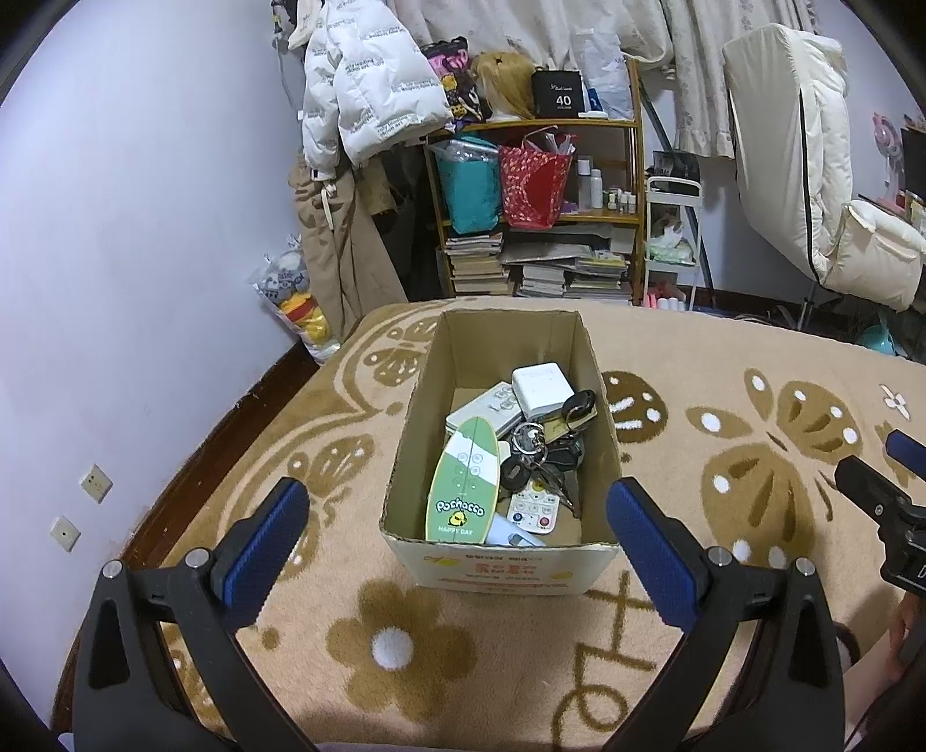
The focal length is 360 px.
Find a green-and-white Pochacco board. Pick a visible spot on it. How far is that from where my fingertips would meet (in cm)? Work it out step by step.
Where the fingertips would meet: at (458, 471), depth ≈ 13.1 cm
Green-and-white Pochacco board: at (463, 483), depth ≈ 28.4 cm
Ahead = object depth − fingertip depth = 28.4 − 13.1 = 15.3 cm
Right of the fingertips ≈ 0.4 cm
Down from the fingertips ≈ 5.1 cm
Straight-line distance = √(ahead² + right² + down²) = √(15.3² + 0.4² + 5.1²) = 16.1 cm
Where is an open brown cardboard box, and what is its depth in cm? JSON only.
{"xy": [498, 564], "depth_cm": 19.2}
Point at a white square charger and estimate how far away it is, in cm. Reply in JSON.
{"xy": [542, 389], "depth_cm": 34.1}
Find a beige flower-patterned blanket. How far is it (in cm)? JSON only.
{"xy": [723, 358], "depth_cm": 40.6}
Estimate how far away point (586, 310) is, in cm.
54.9
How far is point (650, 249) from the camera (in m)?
0.99
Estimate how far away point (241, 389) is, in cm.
110.7
